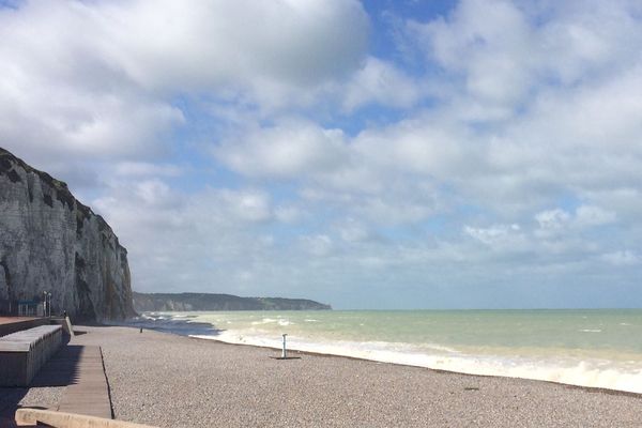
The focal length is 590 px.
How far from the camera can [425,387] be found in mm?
16453

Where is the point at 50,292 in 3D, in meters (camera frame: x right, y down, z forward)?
(-26.11, 7.60, 56.81)

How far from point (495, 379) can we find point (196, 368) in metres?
10.1

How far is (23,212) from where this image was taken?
5488 cm

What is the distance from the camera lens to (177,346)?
102ft

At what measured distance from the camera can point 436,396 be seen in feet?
48.8

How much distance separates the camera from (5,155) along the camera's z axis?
54.2 m

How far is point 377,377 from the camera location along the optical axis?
1886 cm

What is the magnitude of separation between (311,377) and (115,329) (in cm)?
3570

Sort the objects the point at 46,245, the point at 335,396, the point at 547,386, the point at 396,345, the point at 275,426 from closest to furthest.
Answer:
the point at 275,426
the point at 335,396
the point at 547,386
the point at 396,345
the point at 46,245

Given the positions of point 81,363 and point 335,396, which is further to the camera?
point 81,363

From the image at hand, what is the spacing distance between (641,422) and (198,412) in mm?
9288

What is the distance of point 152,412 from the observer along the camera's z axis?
11.6m

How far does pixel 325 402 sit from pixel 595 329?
2397 inches

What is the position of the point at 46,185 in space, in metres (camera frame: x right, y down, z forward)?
(-28.46, -2.94, 60.97)

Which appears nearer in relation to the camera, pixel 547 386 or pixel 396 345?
pixel 547 386

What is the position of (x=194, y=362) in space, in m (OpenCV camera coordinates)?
(-4.77, 5.58, 22.14)

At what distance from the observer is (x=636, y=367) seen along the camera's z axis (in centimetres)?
2616

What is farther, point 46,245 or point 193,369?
point 46,245

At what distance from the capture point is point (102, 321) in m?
78.4

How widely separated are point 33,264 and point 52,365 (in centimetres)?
4207

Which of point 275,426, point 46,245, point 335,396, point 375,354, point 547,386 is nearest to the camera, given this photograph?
point 275,426

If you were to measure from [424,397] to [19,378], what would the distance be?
31.6 feet
